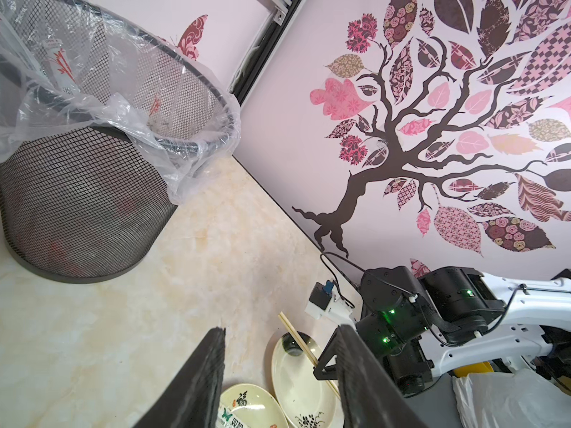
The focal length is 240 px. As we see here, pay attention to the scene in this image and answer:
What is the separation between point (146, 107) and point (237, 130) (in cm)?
16.8

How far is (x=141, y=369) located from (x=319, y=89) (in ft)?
2.436

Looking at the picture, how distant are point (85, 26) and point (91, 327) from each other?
13.73 inches

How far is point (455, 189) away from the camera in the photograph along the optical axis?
2.187 ft

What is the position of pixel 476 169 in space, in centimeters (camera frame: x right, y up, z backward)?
(49.5, 10.9, -63.6)

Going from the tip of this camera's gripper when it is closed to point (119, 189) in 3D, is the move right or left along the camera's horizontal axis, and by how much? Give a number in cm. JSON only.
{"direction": "left", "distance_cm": 16.0}

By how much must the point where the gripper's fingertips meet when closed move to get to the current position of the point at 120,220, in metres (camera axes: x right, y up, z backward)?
(-0.182, 0.040, -0.165)

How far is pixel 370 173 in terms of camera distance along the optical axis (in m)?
0.739

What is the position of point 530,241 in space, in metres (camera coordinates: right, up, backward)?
(0.630, -0.065, -0.639)

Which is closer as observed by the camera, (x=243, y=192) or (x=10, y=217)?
(x=10, y=217)

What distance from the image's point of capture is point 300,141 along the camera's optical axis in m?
0.792

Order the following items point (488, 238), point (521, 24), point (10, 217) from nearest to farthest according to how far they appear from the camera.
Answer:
point (10, 217), point (521, 24), point (488, 238)

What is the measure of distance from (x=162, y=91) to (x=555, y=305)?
24.97 inches

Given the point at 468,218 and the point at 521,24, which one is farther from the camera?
the point at 468,218

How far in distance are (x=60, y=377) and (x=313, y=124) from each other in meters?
0.745

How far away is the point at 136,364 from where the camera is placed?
1.045ft

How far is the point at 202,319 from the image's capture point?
16.26 inches

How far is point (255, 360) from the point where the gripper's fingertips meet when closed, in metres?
0.388

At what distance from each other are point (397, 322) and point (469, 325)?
0.087m

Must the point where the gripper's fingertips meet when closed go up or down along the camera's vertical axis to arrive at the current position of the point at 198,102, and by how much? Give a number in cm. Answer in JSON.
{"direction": "up", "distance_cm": 20.0}

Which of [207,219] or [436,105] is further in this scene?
[436,105]

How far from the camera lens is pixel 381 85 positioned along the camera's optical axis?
0.658 meters

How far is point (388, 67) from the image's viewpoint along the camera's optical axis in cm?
64.0

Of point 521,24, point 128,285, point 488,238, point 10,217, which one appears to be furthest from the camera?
point 488,238

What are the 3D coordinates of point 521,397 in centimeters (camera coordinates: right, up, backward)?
(59.2, -43.1, -63.7)

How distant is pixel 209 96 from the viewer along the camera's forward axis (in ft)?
1.098

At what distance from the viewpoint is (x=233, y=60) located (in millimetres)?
703
